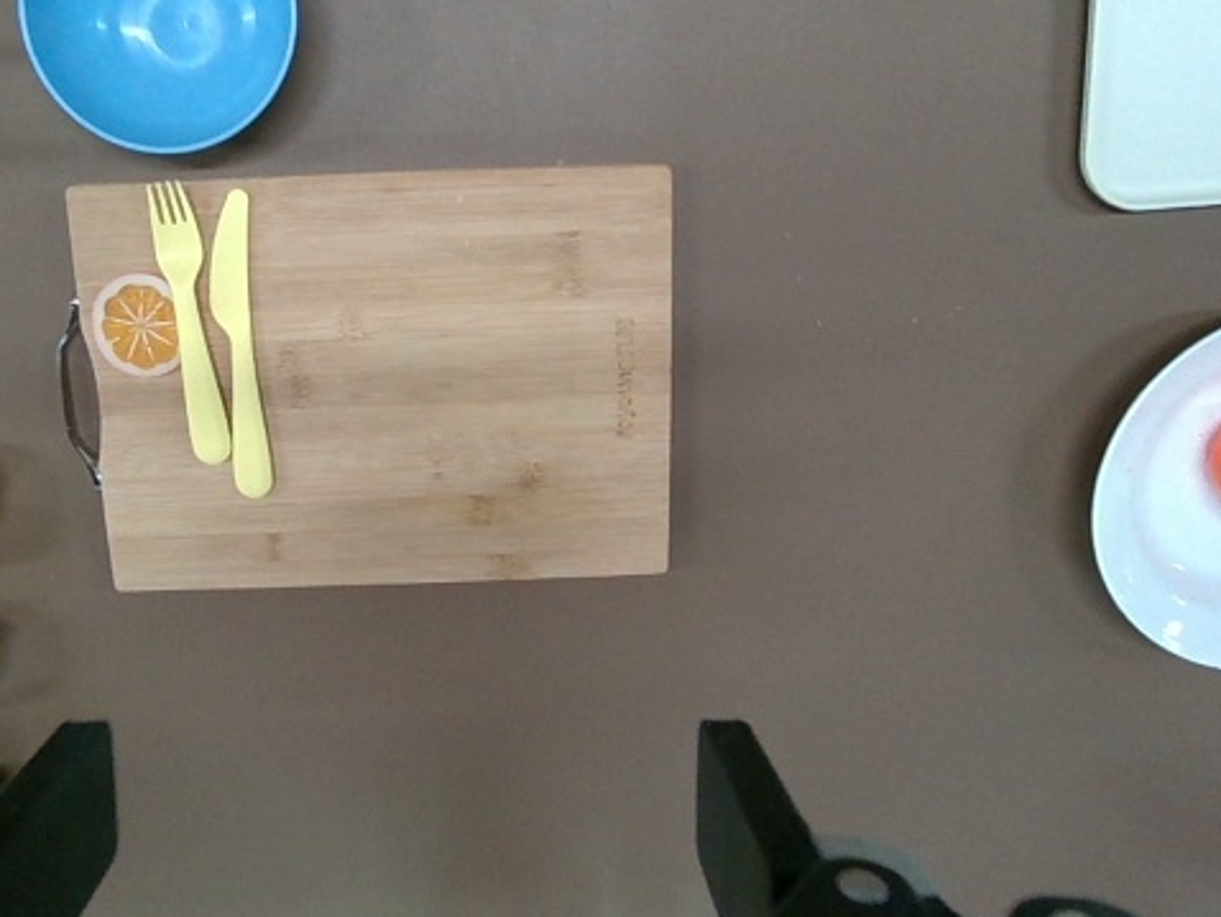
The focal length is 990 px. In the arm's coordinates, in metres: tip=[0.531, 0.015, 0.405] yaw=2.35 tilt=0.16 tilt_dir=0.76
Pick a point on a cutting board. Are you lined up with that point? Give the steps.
Cutting board: at (466, 325)
Going straight down, the gripper lands at: (454, 302)
Offset right in the picture ~ 0.007 m
Offset up in the picture ~ -0.013 m
Picture right, in the arm's axes = (cos(yaw), sin(yaw)) = (cos(2.35), sin(2.35)) = (-0.703, 0.711)
Picture up, in the arm's axes = (-sin(yaw), cos(yaw)) = (-0.711, -0.703)
Move = offset right * picture right + offset up * picture up = 0.007 * (-0.703, 0.711) + (-0.013) * (-0.711, -0.703) = (0.004, 0.014) m
Goal = tip + move = (0.531, 0.015) + (0.004, 0.014) = (0.535, 0.029) m
Distance to move = sqrt(0.004**2 + 0.014**2) = 0.015 m
Lined up (within 0.02 m)? 0.015 < 0.02, so yes
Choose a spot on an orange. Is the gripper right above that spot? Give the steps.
Orange: at (136, 325)
Going straight down, the gripper lands at: (454, 302)
Offset right in the picture ~ -0.175 m
Offset up in the picture ~ -0.009 m
Picture right, in the arm's axes = (cos(yaw), sin(yaw)) = (cos(2.35), sin(2.35)) = (-0.703, 0.711)
Picture up, in the arm's axes = (-sin(yaw), cos(yaw)) = (-0.711, -0.703)
Move = offset right * picture right + offset up * picture up = -0.175 * (-0.703, 0.711) + (-0.009) * (-0.711, -0.703) = (0.129, -0.118) m
Goal = tip + move = (0.531, 0.015) + (0.129, -0.118) = (0.660, -0.103) m
Distance to move = sqrt(0.129**2 + (-0.118)**2) = 0.175 m
Lined up (within 0.02 m)? 0.175 >= 0.02, so no
